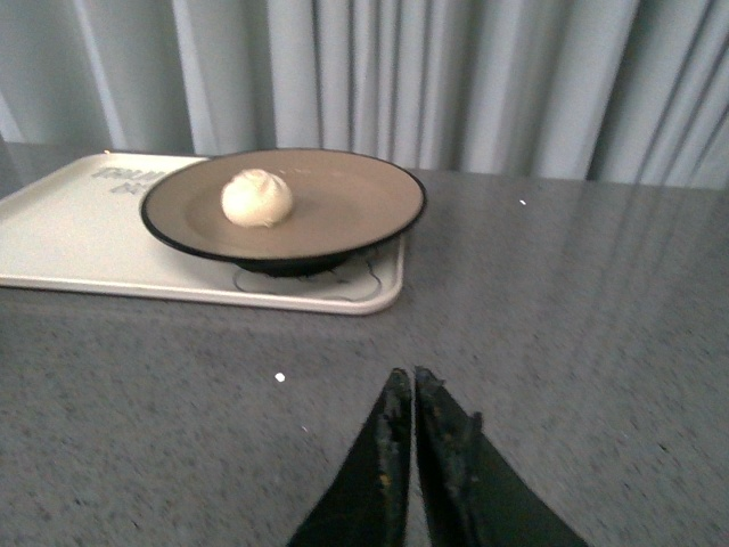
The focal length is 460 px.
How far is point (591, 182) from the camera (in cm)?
57.0
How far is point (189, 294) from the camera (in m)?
0.32
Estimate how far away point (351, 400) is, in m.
0.25
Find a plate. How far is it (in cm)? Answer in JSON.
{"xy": [355, 202], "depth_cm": 42.2}
